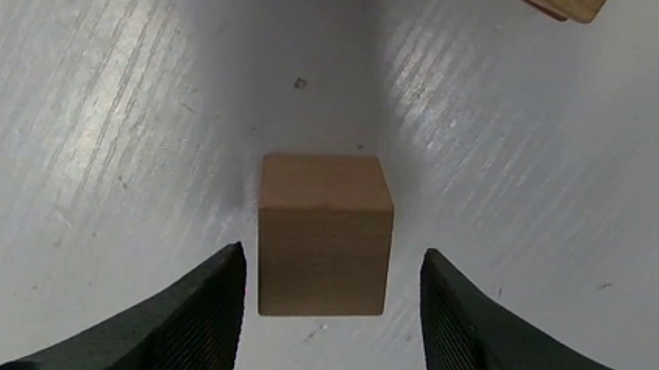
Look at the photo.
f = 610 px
[request] What would you say the width of the small tan cube is?
Options: 29 millimetres | 12 millimetres | 18 millimetres
[reply] 29 millimetres
[request] At what distance from the camera does the bench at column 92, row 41 appear?
Options: 81 millimetres | 141 millimetres | 46 millimetres | 246 millimetres
[reply] 141 millimetres
